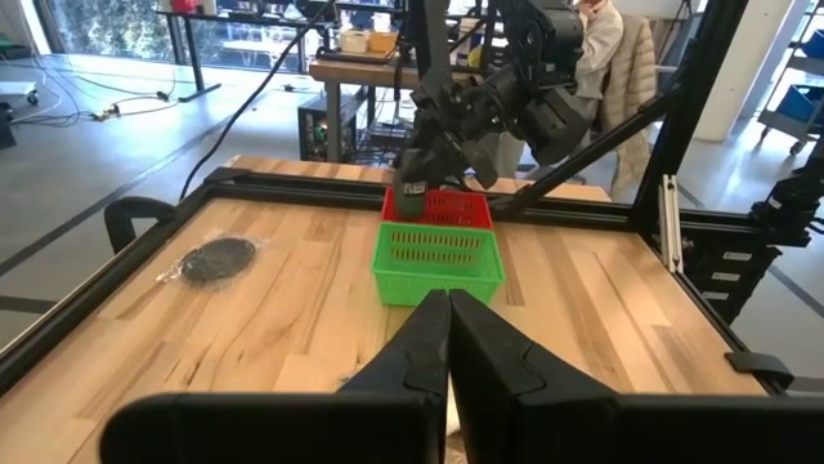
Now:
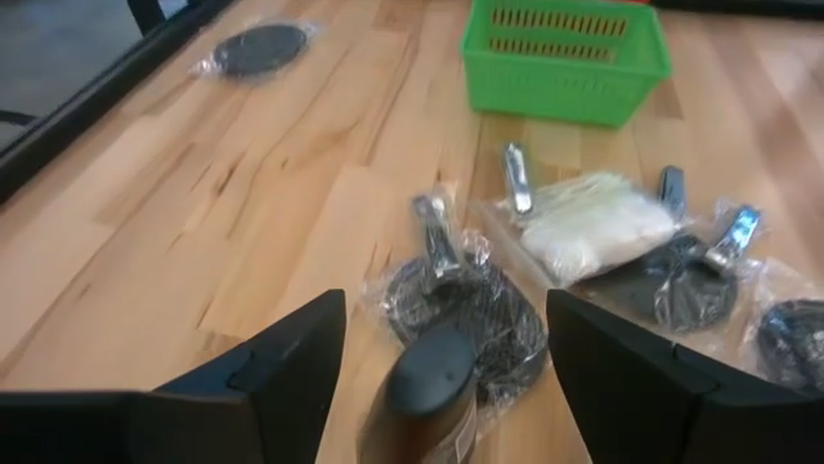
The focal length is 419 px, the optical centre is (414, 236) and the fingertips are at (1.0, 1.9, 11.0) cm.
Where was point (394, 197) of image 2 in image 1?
[326, 380]
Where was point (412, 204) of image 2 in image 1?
[339, 383]
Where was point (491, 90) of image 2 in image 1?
[393, 293]
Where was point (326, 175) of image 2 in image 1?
[274, 364]
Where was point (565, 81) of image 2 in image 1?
[442, 286]
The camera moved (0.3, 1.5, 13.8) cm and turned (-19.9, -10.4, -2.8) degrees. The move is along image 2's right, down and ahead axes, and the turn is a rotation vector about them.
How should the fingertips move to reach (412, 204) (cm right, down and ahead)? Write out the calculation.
In image 1: (339, 383)
Lens distortion: small
Without the rotation = (339, 383) rotated by (19.9, 10.4, 2.8) degrees = (415, 229)
Shift in y = 229 - 204 = 25 px
Pixels from centre = 229 - 236 = -7 px
Depth = (focal length × move down - pixels from centre × move ahead) / shift = (419 × 1.5 - (-7) × 13.8) / 25 = (628.5 - (-96.6)) / 25 = 725.1 / 25 = 29.0 cm
Right of the camera = (x - centre x) × depth / focal length = (412 - 414) × 29.0 / 419 = -0.1 cm
Down from the camera = (y - centre y) × depth / focal length = (204 - 236) × 29.0 / 419 = -2.2 cm
Offset = (right, down, depth) - fingertips = (-0.1, -2.2, 29.0) - (1.0, 1.9, 11.0) = (-1.1, -4.1, 18.0) cm
Between the fingers? no
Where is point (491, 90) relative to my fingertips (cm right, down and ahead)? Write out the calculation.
In image 1: (393, 293)
Lens distortion: small
Without the rotation = (393, 293) rotated by (19.9, 10.4, 2.8) degrees = (471, 146)
Shift in y = 146 - 90 = 56 px
Pixels from centre = 146 - 236 = -90 px
Depth = (focal length × move down - pixels from centre × move ahead) / shift = (419 × 1.5 - (-90) × 13.8) / 56 = (628.5 - (-1242)) / 56 = 1870.5 / 56 = 33.4 cm
Right of the camera = (x - centre x) × depth / focal length = (491 - 414) × 33.4 / 419 = 6.1 cm
Down from the camera = (y - centre y) × depth / focal length = (90 - 236) × 33.4 / 419 = -11.6 cm
Offset = (right, down, depth) - fingertips = (6.1, -11.6, 33.4) - (1.0, 1.9, 11.0) = (5.1, -13.5, 22.4) cm
Between the fingers? no
